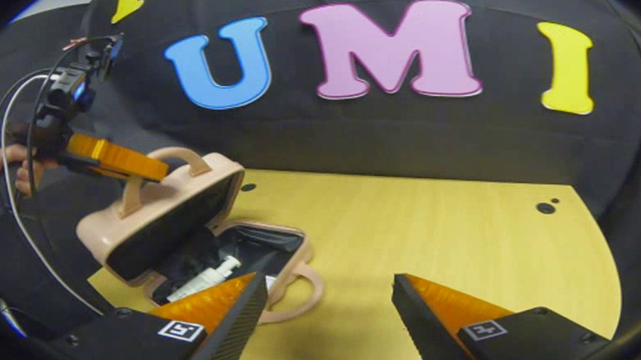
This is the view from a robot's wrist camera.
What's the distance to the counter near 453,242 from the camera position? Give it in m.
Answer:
0.446 m
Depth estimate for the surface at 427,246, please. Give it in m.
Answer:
0.455 m
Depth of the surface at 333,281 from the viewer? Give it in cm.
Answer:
41.5 cm
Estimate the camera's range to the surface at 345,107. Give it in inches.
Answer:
23.1 in
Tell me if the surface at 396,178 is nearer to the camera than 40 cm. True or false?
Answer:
false
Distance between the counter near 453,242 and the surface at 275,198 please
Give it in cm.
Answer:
48.7 cm
